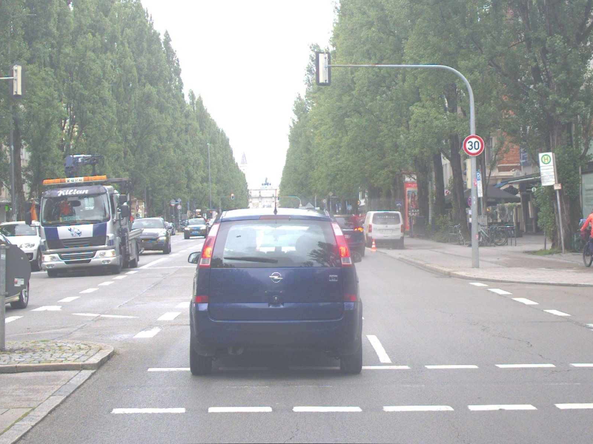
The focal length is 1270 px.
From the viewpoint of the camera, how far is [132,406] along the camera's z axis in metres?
10.5

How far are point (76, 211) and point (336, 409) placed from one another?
28192 mm

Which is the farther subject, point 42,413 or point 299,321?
point 299,321

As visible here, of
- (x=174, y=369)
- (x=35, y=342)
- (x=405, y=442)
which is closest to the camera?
(x=405, y=442)

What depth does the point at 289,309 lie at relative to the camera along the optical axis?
11.5 metres

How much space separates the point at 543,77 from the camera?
48905 millimetres

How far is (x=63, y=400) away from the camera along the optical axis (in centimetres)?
1078

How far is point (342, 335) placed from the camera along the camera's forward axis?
11503 millimetres

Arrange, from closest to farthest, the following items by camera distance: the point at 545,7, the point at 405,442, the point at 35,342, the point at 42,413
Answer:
the point at 405,442
the point at 42,413
the point at 35,342
the point at 545,7

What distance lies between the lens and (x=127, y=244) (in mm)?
36597

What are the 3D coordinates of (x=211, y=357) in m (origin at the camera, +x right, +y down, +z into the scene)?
(-0.78, 1.23, 11.65)

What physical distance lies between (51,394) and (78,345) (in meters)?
3.69

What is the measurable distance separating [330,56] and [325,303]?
2523 centimetres

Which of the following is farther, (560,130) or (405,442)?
(560,130)

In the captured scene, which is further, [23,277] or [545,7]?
[545,7]

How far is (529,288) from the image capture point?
28.2m

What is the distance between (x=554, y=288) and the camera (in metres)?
28.1

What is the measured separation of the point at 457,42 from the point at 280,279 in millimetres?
38475

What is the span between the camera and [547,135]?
154ft

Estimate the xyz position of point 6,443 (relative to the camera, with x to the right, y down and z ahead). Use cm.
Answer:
(-198, 150, 866)

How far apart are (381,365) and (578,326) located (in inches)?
231

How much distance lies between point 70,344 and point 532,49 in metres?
32.2

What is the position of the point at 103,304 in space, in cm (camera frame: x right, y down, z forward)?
(-373, 160, 2458)
